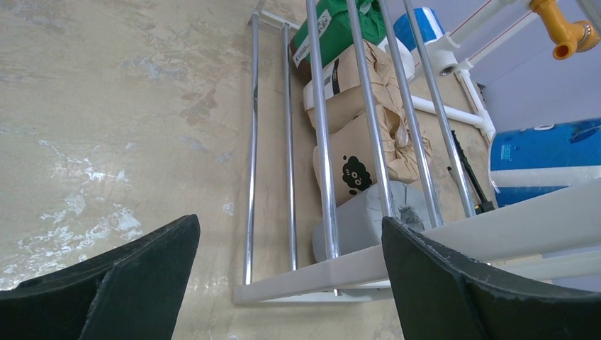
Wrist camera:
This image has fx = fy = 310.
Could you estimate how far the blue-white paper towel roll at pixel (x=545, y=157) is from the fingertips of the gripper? 321 millimetres
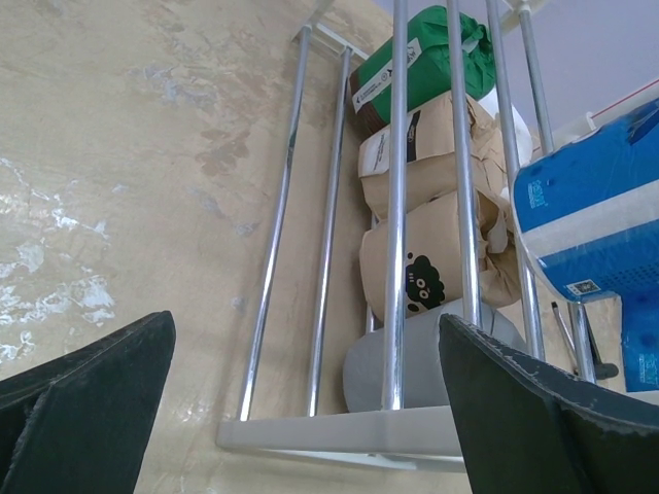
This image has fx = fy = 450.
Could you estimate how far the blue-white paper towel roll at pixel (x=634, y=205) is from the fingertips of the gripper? 209 millimetres
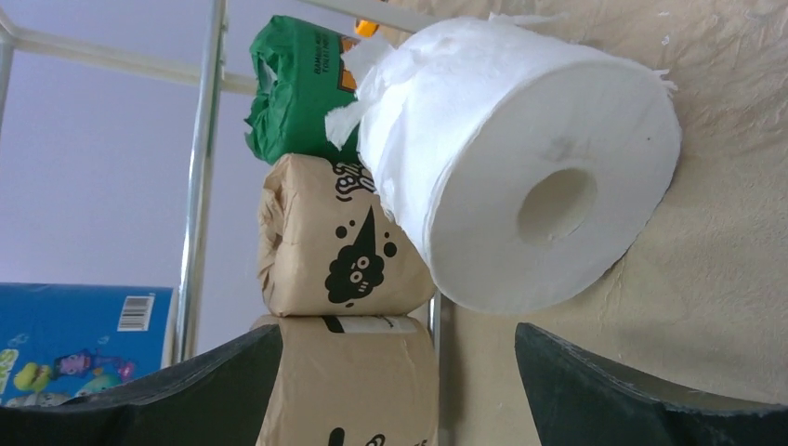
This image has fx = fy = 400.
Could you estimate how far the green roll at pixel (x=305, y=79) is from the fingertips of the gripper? 184 millimetres
